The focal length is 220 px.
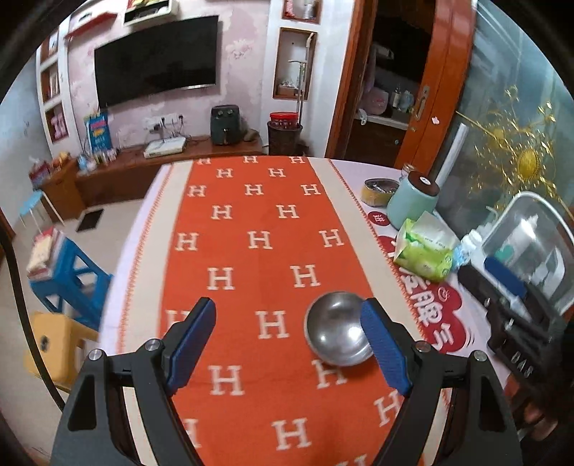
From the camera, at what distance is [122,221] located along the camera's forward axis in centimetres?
140.6

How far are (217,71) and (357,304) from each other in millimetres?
1837

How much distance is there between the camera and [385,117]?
1.29 meters

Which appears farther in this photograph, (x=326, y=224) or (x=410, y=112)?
(x=410, y=112)

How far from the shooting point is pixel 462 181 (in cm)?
47.4

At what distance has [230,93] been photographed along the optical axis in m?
1.43

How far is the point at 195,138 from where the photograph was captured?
161.0 centimetres

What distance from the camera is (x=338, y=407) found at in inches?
9.21

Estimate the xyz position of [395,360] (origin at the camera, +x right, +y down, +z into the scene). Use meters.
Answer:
(0.043, 0.046, 0.071)

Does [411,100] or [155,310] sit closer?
[155,310]

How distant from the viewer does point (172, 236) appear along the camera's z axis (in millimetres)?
405

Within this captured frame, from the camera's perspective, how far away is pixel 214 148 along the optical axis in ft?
4.83

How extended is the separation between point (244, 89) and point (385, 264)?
1707 mm

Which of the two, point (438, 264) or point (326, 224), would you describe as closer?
point (438, 264)

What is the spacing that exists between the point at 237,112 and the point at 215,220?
1348mm

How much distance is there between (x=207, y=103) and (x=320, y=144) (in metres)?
1.00

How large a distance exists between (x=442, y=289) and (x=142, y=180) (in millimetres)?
1924

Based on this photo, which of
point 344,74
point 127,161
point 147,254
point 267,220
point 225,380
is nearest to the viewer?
point 225,380

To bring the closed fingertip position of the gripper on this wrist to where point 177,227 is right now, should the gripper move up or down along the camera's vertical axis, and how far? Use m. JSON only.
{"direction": "up", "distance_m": 0.069}

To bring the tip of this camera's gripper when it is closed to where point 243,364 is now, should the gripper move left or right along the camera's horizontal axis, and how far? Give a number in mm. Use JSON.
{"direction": "left", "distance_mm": 58}

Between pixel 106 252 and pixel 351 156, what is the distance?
6.255 feet

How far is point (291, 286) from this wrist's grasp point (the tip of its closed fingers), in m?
0.23

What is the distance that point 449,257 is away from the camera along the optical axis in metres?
0.37

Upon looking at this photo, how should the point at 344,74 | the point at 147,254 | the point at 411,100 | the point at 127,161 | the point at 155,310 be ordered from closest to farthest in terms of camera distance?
the point at 155,310, the point at 147,254, the point at 344,74, the point at 411,100, the point at 127,161

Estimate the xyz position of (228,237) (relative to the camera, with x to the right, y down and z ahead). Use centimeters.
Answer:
(-11.2, -1.2, 41.9)

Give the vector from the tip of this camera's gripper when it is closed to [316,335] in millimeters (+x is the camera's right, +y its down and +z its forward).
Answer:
(40, 85, 138)

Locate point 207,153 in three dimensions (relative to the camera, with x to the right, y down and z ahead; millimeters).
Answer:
(-566, -650, 1427)
